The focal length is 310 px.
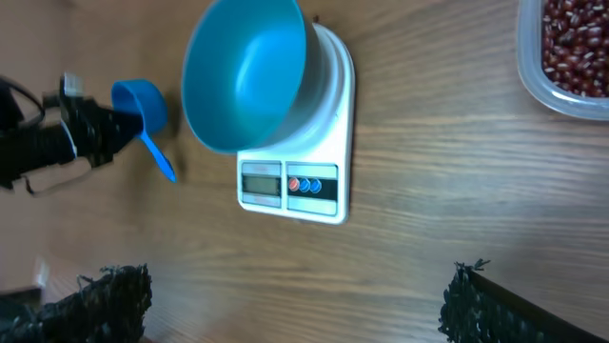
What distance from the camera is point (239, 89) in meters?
0.37

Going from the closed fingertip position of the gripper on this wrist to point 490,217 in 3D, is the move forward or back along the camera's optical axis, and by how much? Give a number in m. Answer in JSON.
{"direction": "forward", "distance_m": 0.162}

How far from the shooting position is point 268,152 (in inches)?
14.50

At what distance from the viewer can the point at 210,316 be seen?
0.44 meters

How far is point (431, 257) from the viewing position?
281 mm

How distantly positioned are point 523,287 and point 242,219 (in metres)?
0.31

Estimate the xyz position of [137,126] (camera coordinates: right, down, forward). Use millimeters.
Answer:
(-253, -67, 473)

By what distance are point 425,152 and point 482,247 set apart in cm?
9.4

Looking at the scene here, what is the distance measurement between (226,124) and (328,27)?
0.539ft

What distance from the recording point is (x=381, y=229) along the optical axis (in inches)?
12.17

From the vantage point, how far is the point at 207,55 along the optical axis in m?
0.35

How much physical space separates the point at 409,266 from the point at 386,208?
5.8cm

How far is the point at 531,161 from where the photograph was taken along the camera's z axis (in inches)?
9.60

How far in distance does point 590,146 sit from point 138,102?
0.51 metres

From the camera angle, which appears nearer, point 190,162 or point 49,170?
point 190,162

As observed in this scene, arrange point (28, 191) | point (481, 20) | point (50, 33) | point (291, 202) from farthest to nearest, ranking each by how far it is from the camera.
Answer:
1. point (28, 191)
2. point (50, 33)
3. point (291, 202)
4. point (481, 20)

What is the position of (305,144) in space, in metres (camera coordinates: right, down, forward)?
(0.004, -0.028, 0.337)

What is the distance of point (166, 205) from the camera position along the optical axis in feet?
1.70

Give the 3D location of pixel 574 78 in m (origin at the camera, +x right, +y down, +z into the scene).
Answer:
(0.176, -0.059, 0.198)

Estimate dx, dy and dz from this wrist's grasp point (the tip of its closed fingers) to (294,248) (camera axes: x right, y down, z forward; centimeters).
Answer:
(-0.9, 5.8, 27.1)

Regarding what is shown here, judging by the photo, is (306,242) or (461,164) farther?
(306,242)

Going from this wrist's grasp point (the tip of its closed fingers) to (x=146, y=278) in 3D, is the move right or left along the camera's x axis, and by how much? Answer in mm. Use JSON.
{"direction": "left", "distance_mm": 47}

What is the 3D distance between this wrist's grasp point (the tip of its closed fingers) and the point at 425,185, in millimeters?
226

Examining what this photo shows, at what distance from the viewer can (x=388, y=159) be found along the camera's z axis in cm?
31.0

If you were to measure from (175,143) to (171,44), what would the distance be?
0.18m

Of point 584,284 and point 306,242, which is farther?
point 306,242

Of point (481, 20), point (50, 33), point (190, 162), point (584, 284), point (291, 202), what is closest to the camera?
point (584, 284)
